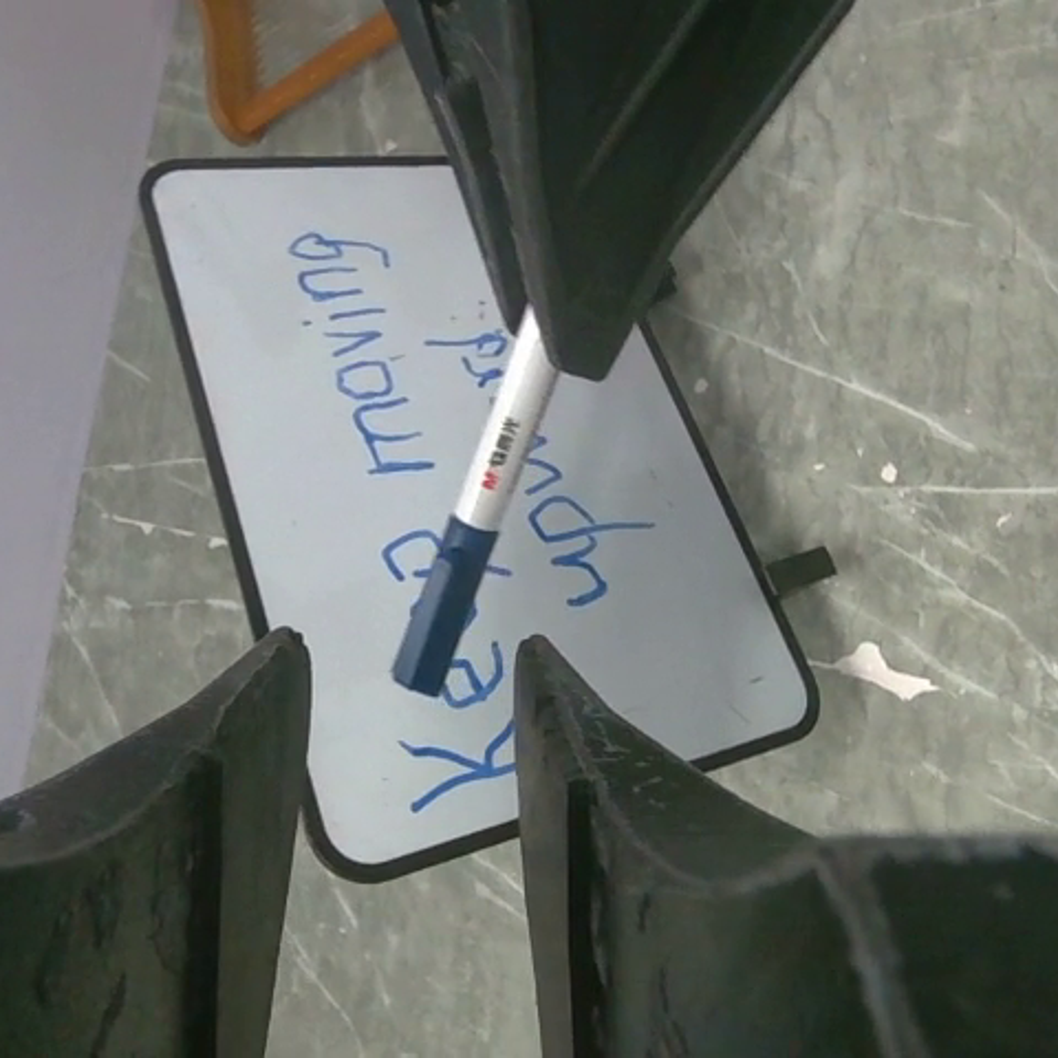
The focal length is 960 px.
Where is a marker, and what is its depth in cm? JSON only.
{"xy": [437, 622], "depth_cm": 19.6}
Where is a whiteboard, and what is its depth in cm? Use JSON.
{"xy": [340, 336], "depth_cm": 38.4}
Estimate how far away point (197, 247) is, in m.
0.382
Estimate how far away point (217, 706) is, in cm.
10.9
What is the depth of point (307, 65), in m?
0.601
